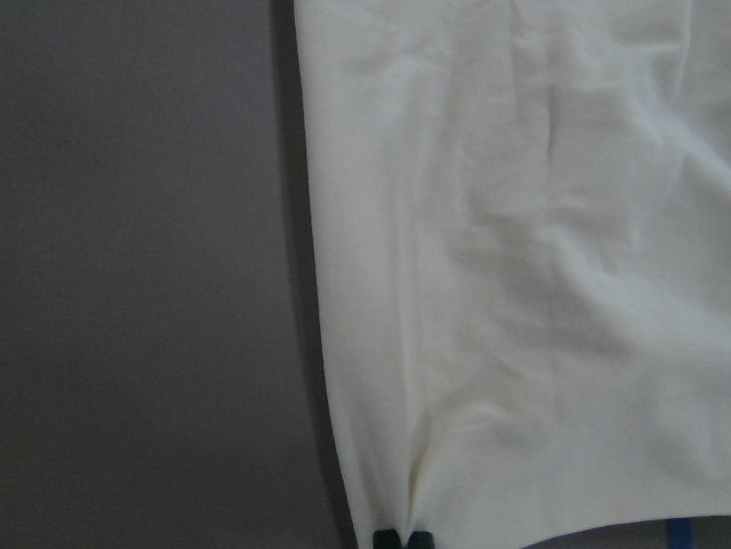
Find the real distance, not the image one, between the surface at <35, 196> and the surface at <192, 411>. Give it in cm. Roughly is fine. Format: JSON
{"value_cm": 8}
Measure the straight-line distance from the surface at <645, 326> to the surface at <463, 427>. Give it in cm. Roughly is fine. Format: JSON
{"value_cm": 7}
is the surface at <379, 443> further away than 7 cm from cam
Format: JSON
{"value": true}
